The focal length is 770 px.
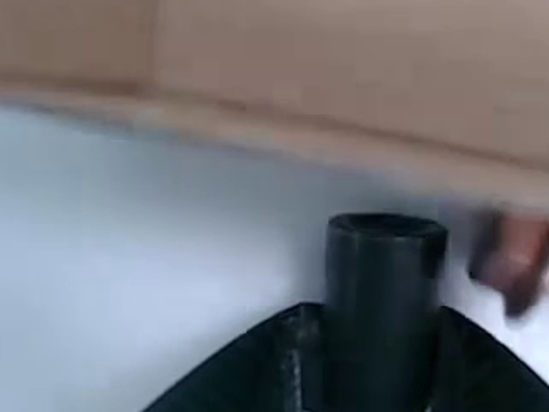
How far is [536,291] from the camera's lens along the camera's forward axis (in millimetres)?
108

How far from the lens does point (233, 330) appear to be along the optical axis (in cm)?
12.6

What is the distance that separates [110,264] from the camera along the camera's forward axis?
130 mm

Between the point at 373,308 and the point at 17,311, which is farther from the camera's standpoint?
the point at 17,311

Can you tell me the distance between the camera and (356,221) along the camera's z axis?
0.379 ft

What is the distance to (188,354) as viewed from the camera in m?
0.129

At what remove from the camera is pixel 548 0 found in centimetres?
10.8

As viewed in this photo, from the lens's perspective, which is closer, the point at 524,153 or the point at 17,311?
the point at 524,153

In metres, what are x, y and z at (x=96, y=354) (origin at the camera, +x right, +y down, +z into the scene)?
(-0.029, 0.025, 0.133)

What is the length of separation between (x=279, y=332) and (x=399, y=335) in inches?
0.74

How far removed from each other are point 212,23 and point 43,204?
0.040 m

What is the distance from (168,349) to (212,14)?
5.4 cm

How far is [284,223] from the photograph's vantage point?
12.0 centimetres

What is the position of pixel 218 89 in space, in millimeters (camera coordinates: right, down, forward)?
(-9, -18, 124)

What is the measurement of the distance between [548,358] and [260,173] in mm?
53

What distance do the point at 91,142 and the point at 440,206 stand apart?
0.182ft

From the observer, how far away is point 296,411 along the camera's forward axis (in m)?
0.121

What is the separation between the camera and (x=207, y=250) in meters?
0.125

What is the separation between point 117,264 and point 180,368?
20 millimetres

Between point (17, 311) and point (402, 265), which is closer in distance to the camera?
point (402, 265)

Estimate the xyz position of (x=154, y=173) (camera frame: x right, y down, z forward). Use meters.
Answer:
(-0.018, -0.005, 0.125)
